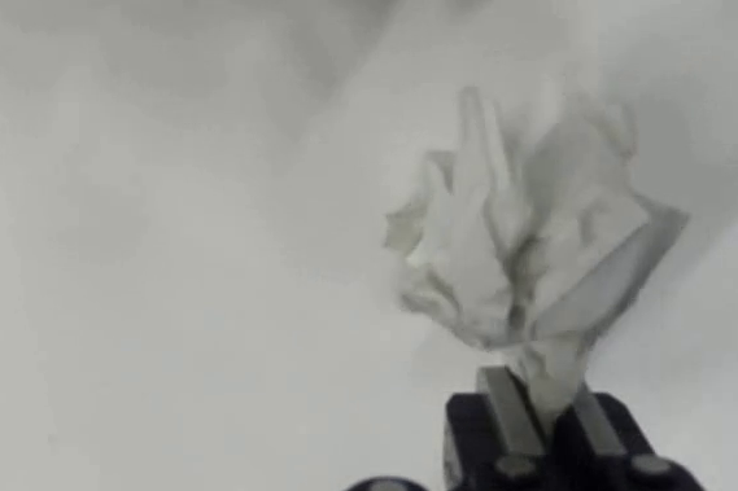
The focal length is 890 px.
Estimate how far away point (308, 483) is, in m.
0.207
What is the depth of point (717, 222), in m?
0.174
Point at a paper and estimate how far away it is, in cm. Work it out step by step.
Location: (528, 237)
Endpoints: (458, 336), (607, 107)
Size in the image = sqrt((607 - 458)**2 + (336 - 107)**2) = 273 px
Real size ~ 4.7 cm
Depth = focal length * real size / size in the image = 890 * 4.7 / 273 = 15.3 cm
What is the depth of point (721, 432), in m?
0.203
